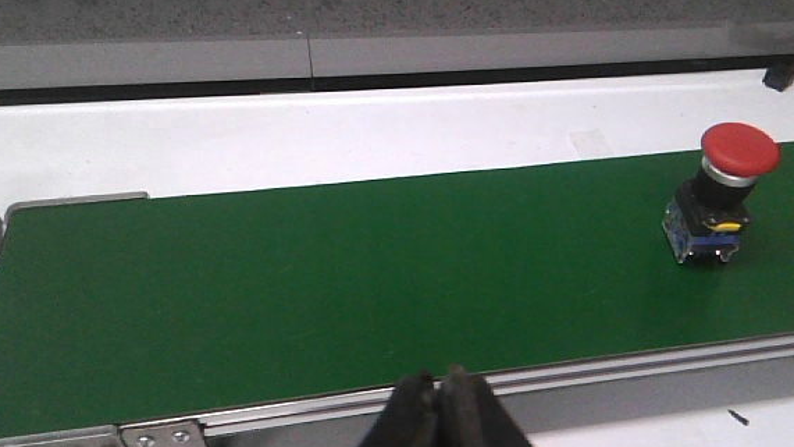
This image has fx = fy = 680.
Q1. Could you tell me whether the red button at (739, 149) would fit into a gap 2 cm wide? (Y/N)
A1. N.

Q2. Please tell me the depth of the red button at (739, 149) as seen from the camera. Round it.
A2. Approx. 34 cm.

